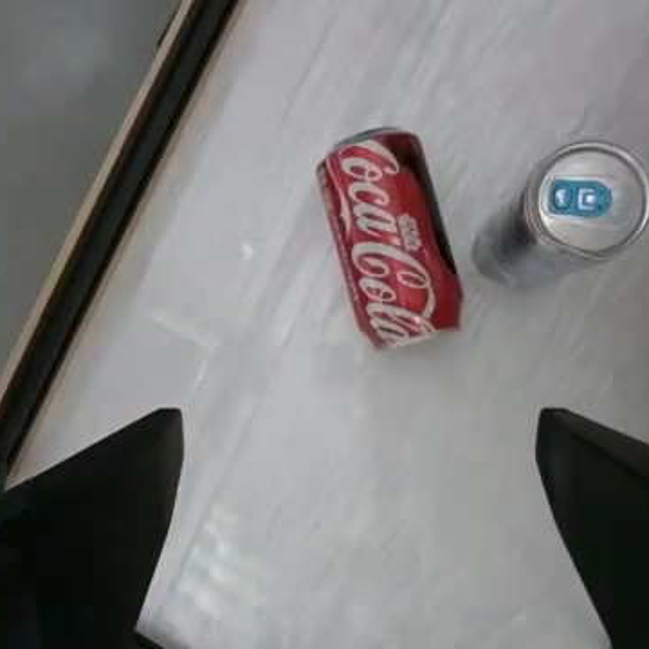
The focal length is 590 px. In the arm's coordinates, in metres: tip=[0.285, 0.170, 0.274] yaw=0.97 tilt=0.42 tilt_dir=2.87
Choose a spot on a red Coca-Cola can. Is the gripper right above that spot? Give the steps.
Red Coca-Cola can: pixel (393, 249)
Spot straight below the gripper: (379, 378)
Error right in the picture: about 0.010 m
Error up in the picture: about 0.074 m
Picture right, in the arm's axes = (cos(yaw), sin(yaw)) = (cos(0.97), sin(0.97)) = (0.565, 0.825)
Picture up, in the arm's axes = (-sin(yaw), cos(yaw)) = (-0.825, 0.565)
Move = error right * picture right + error up * picture up = 0.010 * (0.565, 0.825) + 0.074 * (-0.825, 0.565) = (-0.055, 0.050) m
New position = tip + move = (0.285, 0.170) + (-0.055, 0.050) = (0.230, 0.220) m
Distance to move = sqrt((-0.055)^2 + 0.050^2) = 0.074 m
Lined up (within 0.02 m)? 0.074 >= 0.02, so no
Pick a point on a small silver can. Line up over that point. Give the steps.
Small silver can: pixel (577, 219)
Spot straight below the gripper: (379, 378)
Error right in the picture: about 0.086 m
Error up in the picture: about 0.072 m
Picture right, in the arm's axes = (cos(yaw), sin(yaw)) = (cos(0.97), sin(0.97)) = (0.565, 0.825)
Picture up, in the arm's axes = (-sin(yaw), cos(yaw)) = (-0.825, 0.565)
Move = error right * picture right + error up * picture up = 0.086 * (0.565, 0.825) + 0.072 * (-0.825, 0.565) = (-0.011, 0.112) m
New position = tip + move = (0.285, 0.170) + (-0.011, 0.112) = (0.274, 0.282) m
Distance to move = sqrt((-0.011)^2 + 0.112^2) = 0.113 m
Lined up before moving (within 0.02 m)? 0.113 >= 0.02, so no
